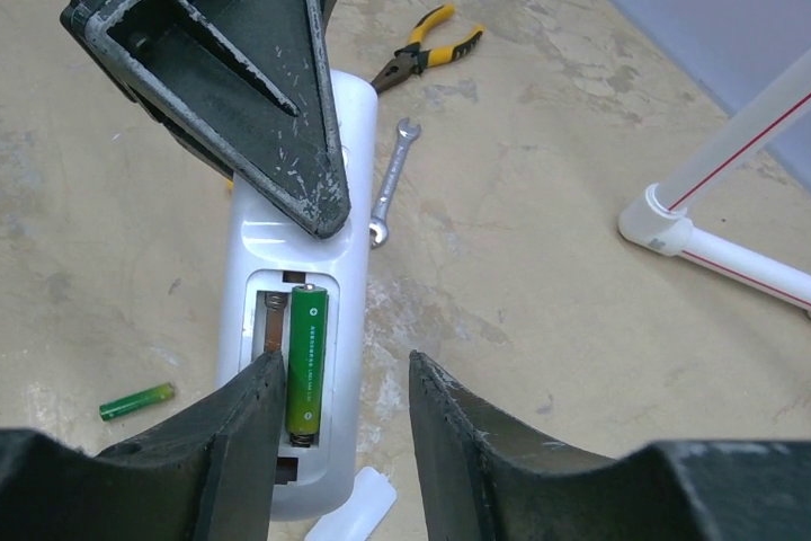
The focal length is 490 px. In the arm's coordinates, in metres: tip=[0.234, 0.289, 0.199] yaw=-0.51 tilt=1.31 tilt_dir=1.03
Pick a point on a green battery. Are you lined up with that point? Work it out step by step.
Green battery: at (310, 295)
Where the gripper would land, going straight down: (347, 363)
Error right in the picture ≈ -0.013 m
Error up in the picture ≈ 0.015 m
Picture right, in the arm's axes = (cos(yaw), sin(yaw)) = (cos(-0.51), sin(-0.51)) = (0.873, -0.488)
Picture up, in the arm's axes = (-sin(yaw), cos(yaw)) = (0.488, 0.873)
Move = error right * picture right + error up * picture up = -0.013 * (0.873, -0.488) + 0.015 * (0.488, 0.873) = (-0.004, 0.019) m
New position = tip + move = (0.234, 0.289) + (-0.004, 0.019) = (0.230, 0.308) m
Distance to move = sqrt((-0.004)^2 + 0.019^2) = 0.019 m
Lined up (within 0.02 m)? 0.019 < 0.02, so yes
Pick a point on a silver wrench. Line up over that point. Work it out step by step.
Silver wrench: at (409, 132)
Where the gripper would land, going straight down: (347, 363)
Error right in the picture ≈ 0.070 m
Error up in the picture ≈ 0.270 m
Picture right, in the arm's axes = (cos(yaw), sin(yaw)) = (cos(-0.51), sin(-0.51)) = (0.873, -0.488)
Picture up, in the arm's axes = (-sin(yaw), cos(yaw)) = (0.488, 0.873)
Move = error right * picture right + error up * picture up = 0.070 * (0.873, -0.488) + 0.270 * (0.488, 0.873) = (0.193, 0.202) m
New position = tip + move = (0.234, 0.289) + (0.193, 0.202) = (0.427, 0.491) m
Distance to move = sqrt(0.193^2 + 0.202^2) = 0.279 m
Already lined up (within 0.02 m)? 0.279 >= 0.02, so no
